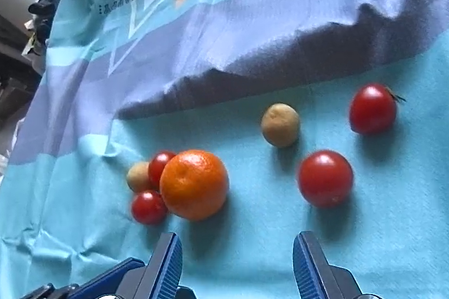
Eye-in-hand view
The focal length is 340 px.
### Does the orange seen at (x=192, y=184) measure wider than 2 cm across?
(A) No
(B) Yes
(B) Yes

